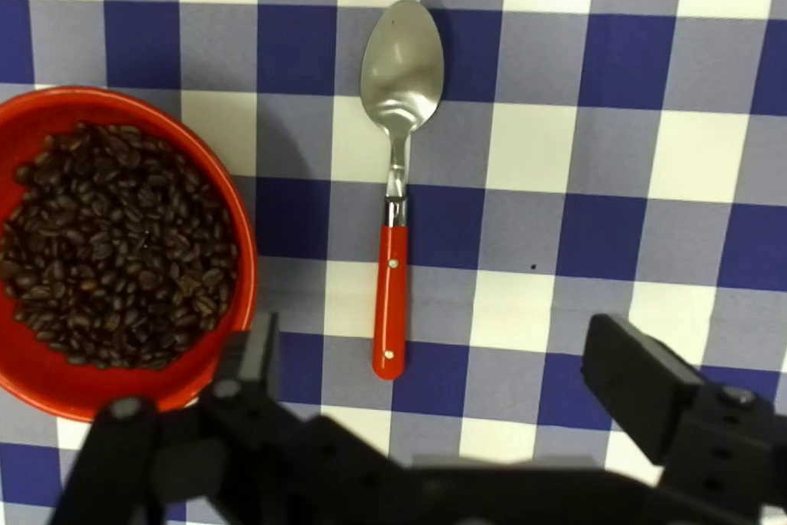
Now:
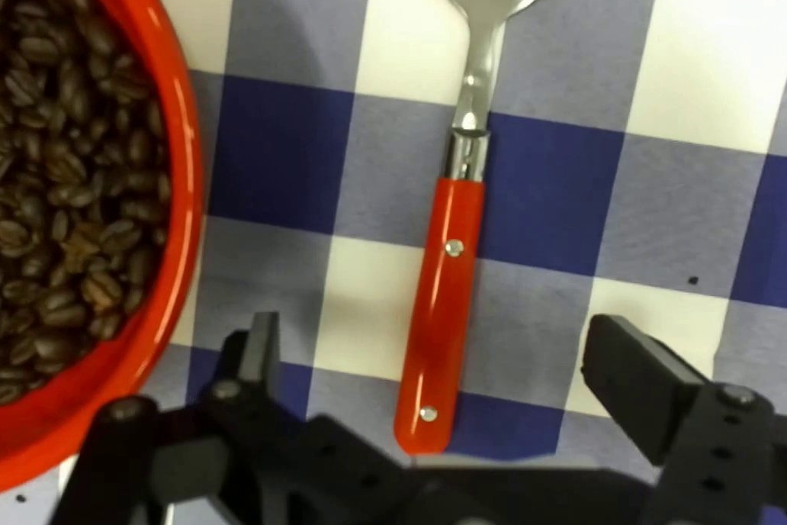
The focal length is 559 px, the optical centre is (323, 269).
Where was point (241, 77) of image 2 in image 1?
[265, 177]
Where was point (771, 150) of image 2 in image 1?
[568, 191]
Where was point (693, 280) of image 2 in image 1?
[533, 266]
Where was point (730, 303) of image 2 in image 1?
[555, 277]
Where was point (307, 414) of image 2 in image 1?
[323, 362]
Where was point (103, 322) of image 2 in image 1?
[207, 322]
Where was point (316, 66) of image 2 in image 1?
[307, 168]
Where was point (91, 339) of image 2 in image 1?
[200, 331]
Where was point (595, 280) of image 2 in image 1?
[478, 271]
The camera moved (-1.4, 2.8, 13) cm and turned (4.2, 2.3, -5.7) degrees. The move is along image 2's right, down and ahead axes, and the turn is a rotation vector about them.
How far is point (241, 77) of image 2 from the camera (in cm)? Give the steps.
In image 1: (265, 177)
Lens distortion: small
Corrected for the turn = (265, 177) rotated by (-4.2, -2.3, 5.7) degrees = (250, 212)
Shift in y = 212 - 77 = 135 px
Pixels from centre = 212 - 269 = -57 px
Depth = (focal length × move down - pixels from centre × move ahead) / shift = (559 × 2.8 - (-57) × 13) / 135 = (1565.2 - (-741)) / 135 = 2306.2 / 135 = 17.1 cm
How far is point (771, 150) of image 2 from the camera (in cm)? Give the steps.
In image 1: (568, 191)
Lens distortion: small
Corrected for the turn = (568, 191) rotated by (-4.2, -2.3, 5.7) degrees = (545, 256)
Shift in x = 545 - 771 = -226 px
Pixels from centre = 545 - 323 = 222 px
Depth = (focal length × move right - pixels from centre × move ahead) / shift = (559 × (-1.4) - 222 × 13) / (-226) = (-782.6 - 2886) / (-226) = -3668.6 / (-226) = 16.2 cm
